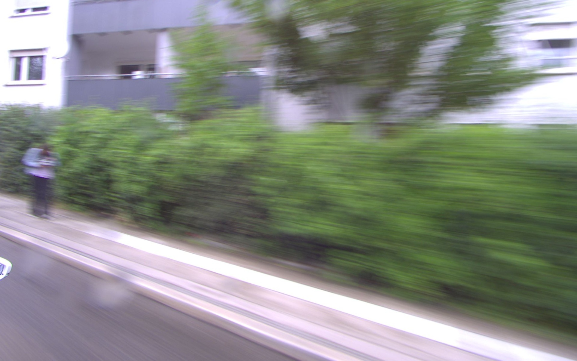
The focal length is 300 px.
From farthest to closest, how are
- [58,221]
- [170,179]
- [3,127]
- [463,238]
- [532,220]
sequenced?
[3,127], [58,221], [170,179], [463,238], [532,220]

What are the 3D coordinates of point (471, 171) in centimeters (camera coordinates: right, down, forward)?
(237, -22, 386)

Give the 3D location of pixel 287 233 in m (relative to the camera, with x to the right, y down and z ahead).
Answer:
(-0.05, 0.76, 5.22)

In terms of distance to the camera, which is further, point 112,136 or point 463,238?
point 112,136

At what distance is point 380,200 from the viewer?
4.22m

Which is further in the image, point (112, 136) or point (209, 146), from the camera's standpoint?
point (112, 136)

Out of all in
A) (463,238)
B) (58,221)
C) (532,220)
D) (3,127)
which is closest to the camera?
(532,220)

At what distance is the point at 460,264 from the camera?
4059 millimetres

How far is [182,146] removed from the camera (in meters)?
5.88

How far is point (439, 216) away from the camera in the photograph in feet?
13.0

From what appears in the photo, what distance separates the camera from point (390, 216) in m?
4.13

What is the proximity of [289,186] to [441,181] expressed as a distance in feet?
7.19

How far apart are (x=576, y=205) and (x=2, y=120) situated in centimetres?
1447

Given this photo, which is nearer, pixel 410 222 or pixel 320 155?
pixel 410 222

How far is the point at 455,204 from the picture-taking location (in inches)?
151

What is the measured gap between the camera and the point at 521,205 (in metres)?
3.59

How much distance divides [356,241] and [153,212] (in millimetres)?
4276

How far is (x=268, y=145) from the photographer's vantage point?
5.20 meters

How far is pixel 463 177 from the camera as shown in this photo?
12.2 feet

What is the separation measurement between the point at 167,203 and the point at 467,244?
584 centimetres

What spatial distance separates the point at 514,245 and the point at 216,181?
4722 mm

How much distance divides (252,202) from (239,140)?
1.14m

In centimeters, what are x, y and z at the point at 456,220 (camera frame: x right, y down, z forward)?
(226, 42, 404)
